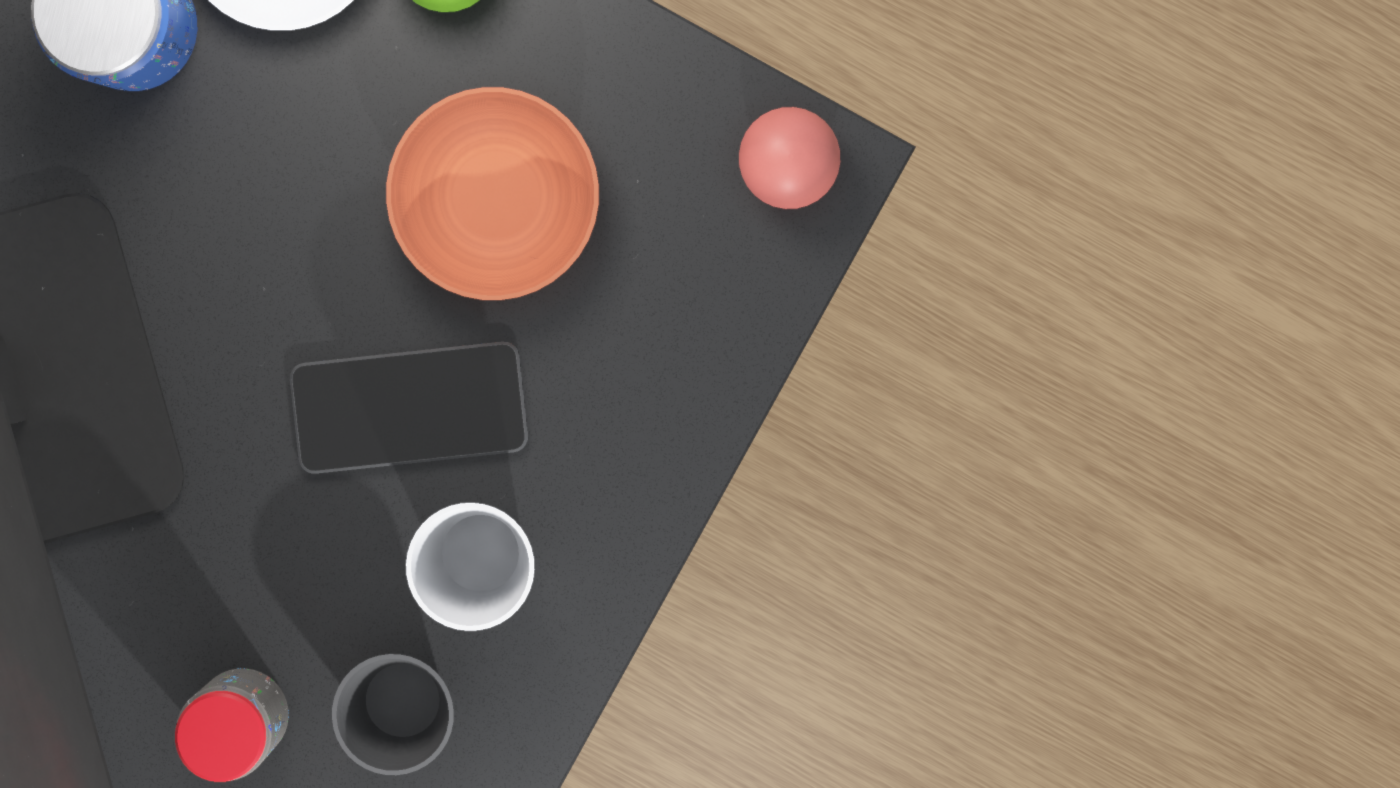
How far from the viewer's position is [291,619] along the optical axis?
2275mm

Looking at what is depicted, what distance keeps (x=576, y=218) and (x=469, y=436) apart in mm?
162

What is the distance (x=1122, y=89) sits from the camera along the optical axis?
126.16 inches

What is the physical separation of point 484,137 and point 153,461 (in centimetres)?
30.8

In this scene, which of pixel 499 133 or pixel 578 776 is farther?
pixel 578 776

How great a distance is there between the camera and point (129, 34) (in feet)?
6.934

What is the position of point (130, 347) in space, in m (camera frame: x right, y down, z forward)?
(-0.379, -0.031, 2.258)

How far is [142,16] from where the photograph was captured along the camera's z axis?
2.113 meters

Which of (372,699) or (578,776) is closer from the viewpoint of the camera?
(372,699)

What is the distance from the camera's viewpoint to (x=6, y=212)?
2255 millimetres

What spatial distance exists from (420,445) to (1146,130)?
3.798 ft

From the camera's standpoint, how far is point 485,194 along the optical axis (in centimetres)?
226.0

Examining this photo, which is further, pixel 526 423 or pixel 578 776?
pixel 578 776

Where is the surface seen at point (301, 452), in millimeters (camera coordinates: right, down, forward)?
(-265, 39, 2263)

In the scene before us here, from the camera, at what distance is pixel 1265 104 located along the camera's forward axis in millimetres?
3205

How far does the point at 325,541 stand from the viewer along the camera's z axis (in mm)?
2273

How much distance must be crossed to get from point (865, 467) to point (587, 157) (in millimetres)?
1050
